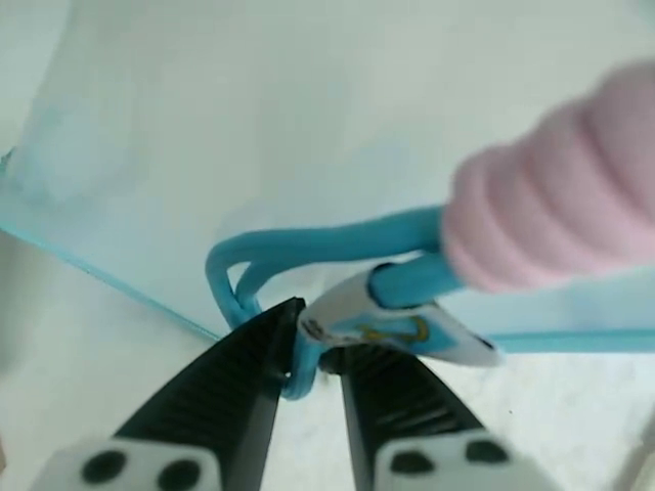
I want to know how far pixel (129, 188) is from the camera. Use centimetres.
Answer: 22 centimetres
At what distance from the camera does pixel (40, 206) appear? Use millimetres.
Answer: 207 millimetres
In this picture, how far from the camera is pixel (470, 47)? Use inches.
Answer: 12 inches
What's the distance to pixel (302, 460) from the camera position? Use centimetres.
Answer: 19 centimetres
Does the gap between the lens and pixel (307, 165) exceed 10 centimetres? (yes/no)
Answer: yes
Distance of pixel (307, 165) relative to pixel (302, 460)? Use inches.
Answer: 6 inches
